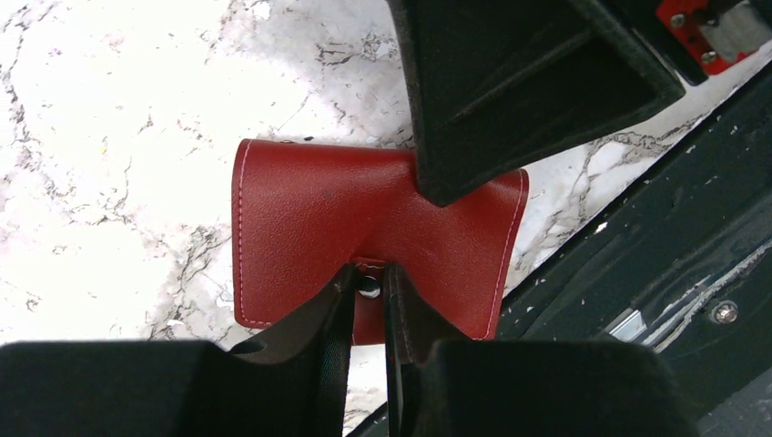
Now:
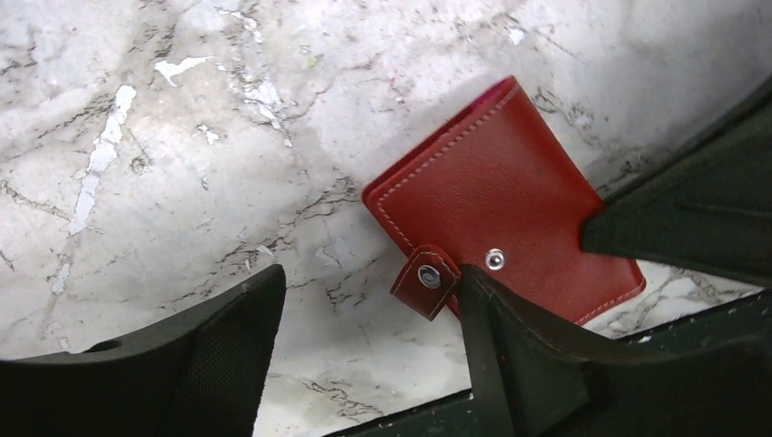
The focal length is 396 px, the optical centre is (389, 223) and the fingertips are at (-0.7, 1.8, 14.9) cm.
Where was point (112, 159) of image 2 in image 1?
[11, 311]
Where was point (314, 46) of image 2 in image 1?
[95, 133]
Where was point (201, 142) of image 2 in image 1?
[65, 261]
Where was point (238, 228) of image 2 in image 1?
[141, 315]
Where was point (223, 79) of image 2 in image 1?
[45, 203]
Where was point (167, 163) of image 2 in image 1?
[52, 292]
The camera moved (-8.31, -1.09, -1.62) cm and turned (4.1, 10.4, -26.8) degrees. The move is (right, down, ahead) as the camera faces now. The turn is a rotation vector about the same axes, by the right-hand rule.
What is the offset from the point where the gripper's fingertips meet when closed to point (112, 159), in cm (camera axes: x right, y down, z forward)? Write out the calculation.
In image 1: (11, 311)
Lens distortion: small
With the camera's turn undone = (11, 311) rotated by (-4.1, -10.4, 26.8) degrees = (-163, 120)
Disparity in x = -163 - 112 = -275 px
Pixels from centre = -163 - 389 = -552 px
Depth = (focal length · move right - pixels from centre · move ahead) / disparity = (396 · (-8.31) - (-552) · (-1.62)) / (-275) = (-3290.76 - 894.24) / (-275) = -4185 / (-275) = 15.2 cm
Right of the camera ≈ -10.8 cm
Down from the camera ≈ -2.5 cm
Offset = (right, down, depth) - fingertips = (-10.8, -2.5, 15.2) - (-0.7, 1.8, 14.9) = (-10.1, -4.3, 0.3) cm
Between the fingers? no
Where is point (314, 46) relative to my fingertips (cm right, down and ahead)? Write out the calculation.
In image 1: (95, 133)
Lens distortion: small
With the camera's turn undone = (95, 133) rotated by (-4.1, -10.4, 26.8) degrees = (59, -5)
Disparity in x = 59 - 314 = -255 px
Pixels from centre = 59 - 389 = -330 px
Depth = (focal length · move right - pixels from centre · move ahead) / disparity = (396 · (-8.31) - (-330) · (-1.62)) / (-255) = (-3290.76 - 534.6) / (-255) = -3825.36 / (-255) = 15.0 cm
Right of the camera = (x - centre x) · depth / focal length = (314 - 389) · 15.0 / 396 = -2.8 cm
Down from the camera = (y - centre y) · depth / focal length = (46 - 223) · 15.0 / 396 = -6.7 cm
Offset = (right, down, depth) - fingertips = (-2.8, -6.7, 15.0) - (-0.7, 1.8, 14.9) = (-2.1, -8.5, 0.1) cm
Between the fingers? no
